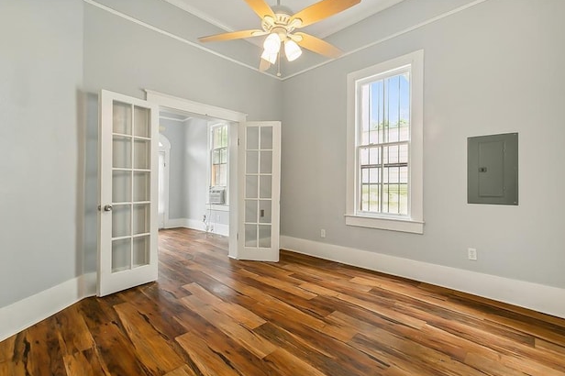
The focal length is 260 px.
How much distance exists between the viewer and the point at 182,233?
20.6 ft

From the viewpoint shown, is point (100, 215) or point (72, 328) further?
point (100, 215)

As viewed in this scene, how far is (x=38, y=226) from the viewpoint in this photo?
2.21 metres

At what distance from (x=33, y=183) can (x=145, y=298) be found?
1.43 m

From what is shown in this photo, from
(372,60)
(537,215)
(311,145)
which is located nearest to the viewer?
(537,215)

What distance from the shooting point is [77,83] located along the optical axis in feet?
8.55

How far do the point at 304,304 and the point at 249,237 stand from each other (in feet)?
6.07

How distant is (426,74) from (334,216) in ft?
7.31

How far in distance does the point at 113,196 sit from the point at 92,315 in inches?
47.7

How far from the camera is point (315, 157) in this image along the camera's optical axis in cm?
437

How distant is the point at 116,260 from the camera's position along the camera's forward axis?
2927mm

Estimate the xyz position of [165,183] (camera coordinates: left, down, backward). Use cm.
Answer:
(316, -11, -703)

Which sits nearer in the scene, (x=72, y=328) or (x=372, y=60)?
(x=72, y=328)

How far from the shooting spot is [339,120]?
4.03m

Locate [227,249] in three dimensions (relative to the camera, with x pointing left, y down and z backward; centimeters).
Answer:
(99, 112, -472)

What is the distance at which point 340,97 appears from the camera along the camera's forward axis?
13.1ft

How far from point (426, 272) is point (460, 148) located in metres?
1.50

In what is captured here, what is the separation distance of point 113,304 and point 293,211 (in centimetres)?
294

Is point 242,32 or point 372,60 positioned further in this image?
point 372,60

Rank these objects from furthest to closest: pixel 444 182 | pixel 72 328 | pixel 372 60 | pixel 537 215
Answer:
pixel 372 60
pixel 444 182
pixel 537 215
pixel 72 328

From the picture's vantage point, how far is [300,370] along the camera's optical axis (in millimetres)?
1633

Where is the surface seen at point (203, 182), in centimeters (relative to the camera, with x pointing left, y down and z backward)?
(207, -16, -678)

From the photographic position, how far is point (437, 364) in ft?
5.61
